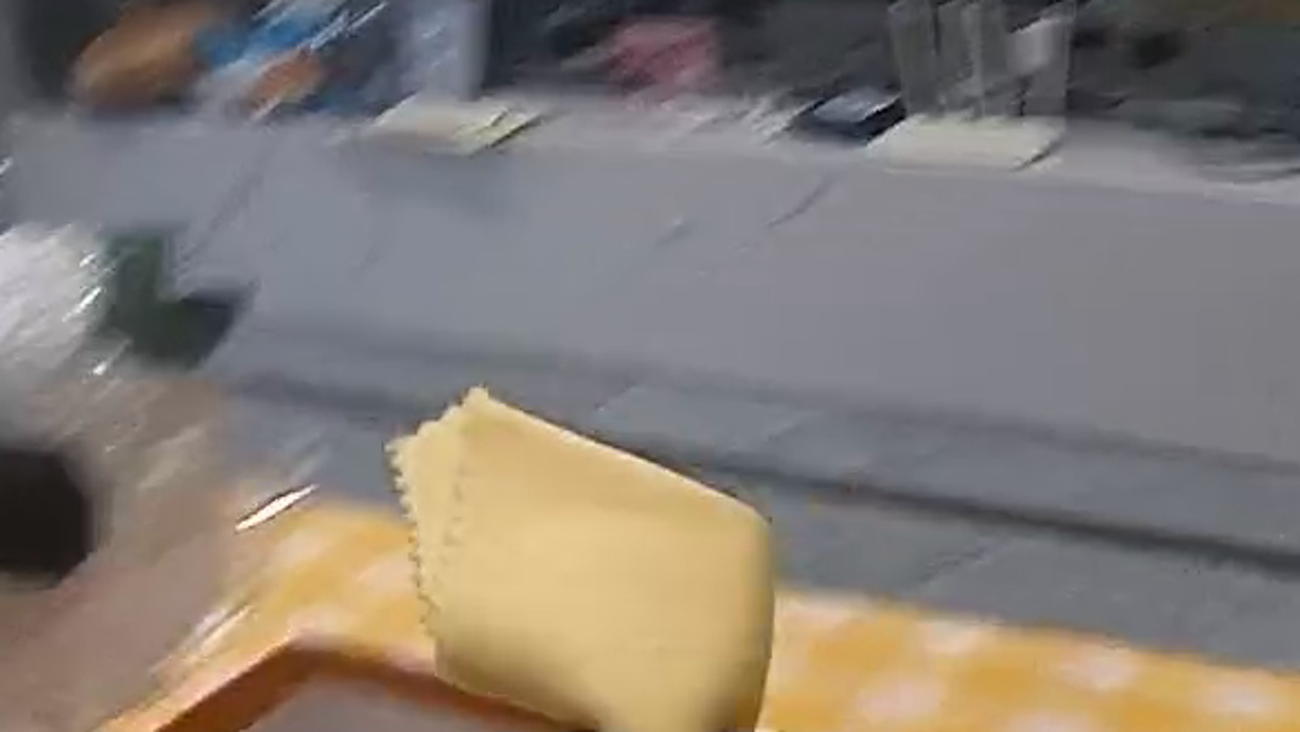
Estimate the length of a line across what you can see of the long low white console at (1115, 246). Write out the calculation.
Actual size ≈ 35.1 cm
Edges: (1089, 435), (1131, 134)
Apparent size = √((1131 − 1089)² + (435 − 134)²) = 304 px
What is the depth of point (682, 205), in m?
2.047
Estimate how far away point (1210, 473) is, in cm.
180.6
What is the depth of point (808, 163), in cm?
194.3
